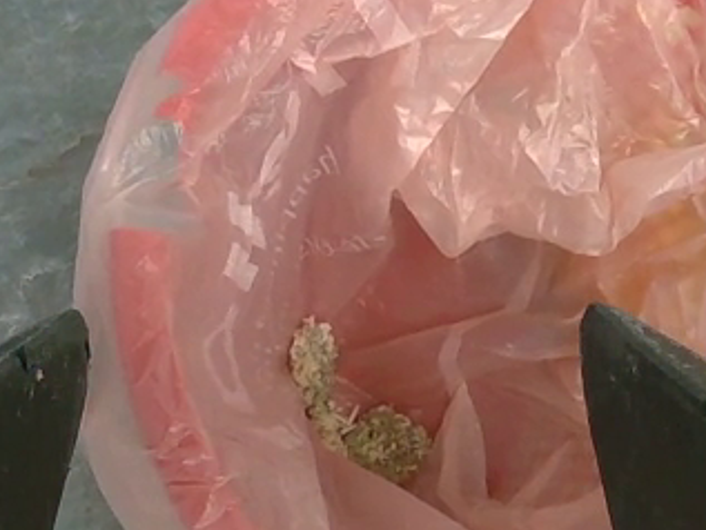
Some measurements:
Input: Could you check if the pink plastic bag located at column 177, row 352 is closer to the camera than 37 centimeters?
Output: yes
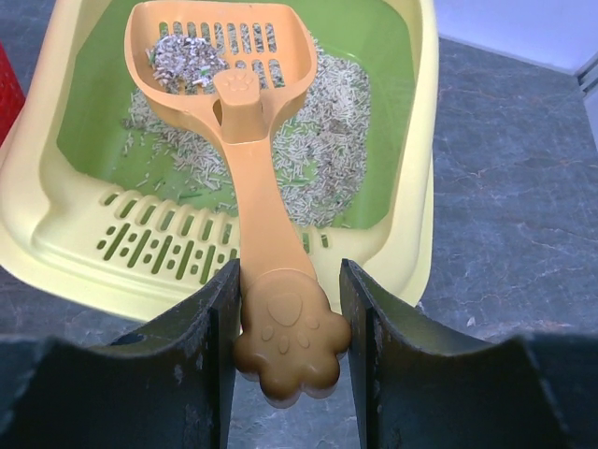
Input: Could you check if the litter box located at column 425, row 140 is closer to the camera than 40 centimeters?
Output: yes
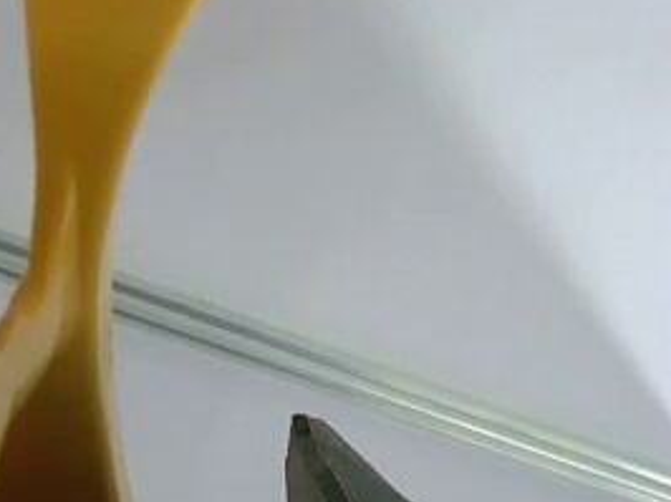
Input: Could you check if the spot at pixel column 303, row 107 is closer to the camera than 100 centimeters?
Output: yes
